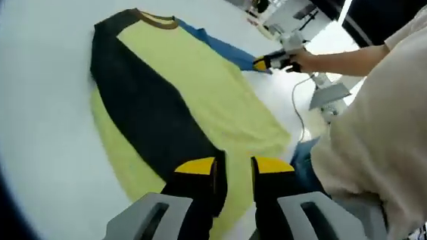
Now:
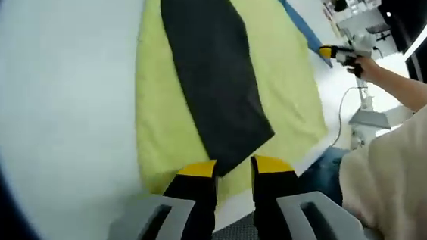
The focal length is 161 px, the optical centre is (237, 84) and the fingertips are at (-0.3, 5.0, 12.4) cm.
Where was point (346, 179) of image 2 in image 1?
[320, 168]
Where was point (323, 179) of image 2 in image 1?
[302, 175]
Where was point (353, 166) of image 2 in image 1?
[322, 154]
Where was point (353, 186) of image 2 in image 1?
[328, 172]
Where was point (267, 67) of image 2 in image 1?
[210, 115]
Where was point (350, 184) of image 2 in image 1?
[325, 171]
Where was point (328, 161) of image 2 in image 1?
[301, 158]
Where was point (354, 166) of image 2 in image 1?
[323, 154]
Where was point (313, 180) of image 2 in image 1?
[296, 177]
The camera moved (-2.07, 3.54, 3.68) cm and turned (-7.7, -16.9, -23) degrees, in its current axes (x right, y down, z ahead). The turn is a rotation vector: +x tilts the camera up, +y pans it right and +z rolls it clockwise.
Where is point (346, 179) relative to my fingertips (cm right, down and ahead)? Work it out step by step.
Match in image 1: (320, 168)
Lens distortion: too large to triangulate
Depth by eye ≈ 17.4 cm
Right of the camera ≈ 16.9 cm
Down from the camera ≈ 14.7 cm
From the fingertips = (right, down, depth) - fingertips = (16.9, 14.7, 17.4) - (-0.3, 5.0, 12.4) = (17.2, 9.7, 5.0) cm
Is that point where the fingertips would close? no
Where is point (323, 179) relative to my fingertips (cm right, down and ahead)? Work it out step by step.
Match in image 1: (302, 175)
Lens distortion: too large to triangulate
Depth by eye ≈ 20.6 cm
Right of the camera ≈ 14.5 cm
Down from the camera ≈ 16.0 cm
From the fingertips = (right, down, depth) - fingertips = (14.5, 16.0, 20.6) - (-0.3, 5.0, 12.4) = (14.8, 11.0, 8.2) cm
Is that point where the fingertips would close? no
